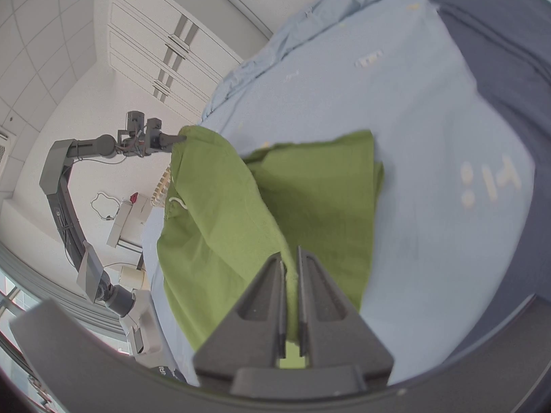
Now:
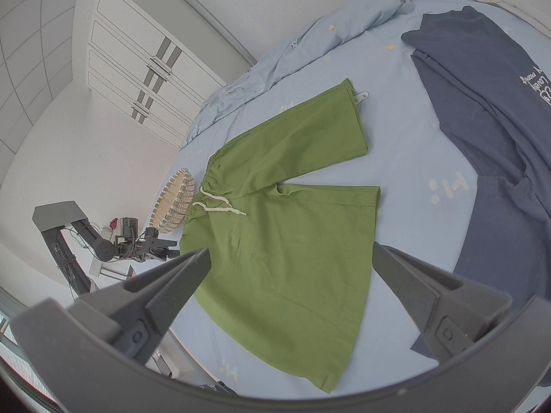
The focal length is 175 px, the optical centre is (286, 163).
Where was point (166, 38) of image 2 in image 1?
[182, 16]
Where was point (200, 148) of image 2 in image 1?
[211, 124]
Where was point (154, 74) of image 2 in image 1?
[173, 53]
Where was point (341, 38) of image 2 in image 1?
[359, 2]
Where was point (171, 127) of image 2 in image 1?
[191, 106]
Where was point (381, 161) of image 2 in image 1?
[391, 132]
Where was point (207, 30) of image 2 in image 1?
[226, 7]
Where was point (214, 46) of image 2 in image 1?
[233, 23]
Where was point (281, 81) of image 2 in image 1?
[292, 52]
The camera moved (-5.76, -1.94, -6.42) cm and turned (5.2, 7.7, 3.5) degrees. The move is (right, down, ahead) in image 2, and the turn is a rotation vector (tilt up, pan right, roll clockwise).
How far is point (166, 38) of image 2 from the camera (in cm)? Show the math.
In image 1: (182, 16)
Lens distortion: too large to triangulate
Depth by eye ≈ 100.5 cm
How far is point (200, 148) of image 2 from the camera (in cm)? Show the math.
In image 1: (211, 124)
Lens distortion: small
With the camera's turn undone = (211, 124) rotated by (-5.2, -7.7, -3.5) degrees = (181, 144)
Disparity in x = 181 − 200 = -19 px
Pixels from centre = 181 − 286 = -105 px
Depth = (focal length × move right − pixels from centre × move ahead) / disparity = (175 × (-5.76) − (-105) × (-6.42)) / (-19) = (-1008 − 674.1) / (-19) = -1682.1 / (-19) = 88.5 cm
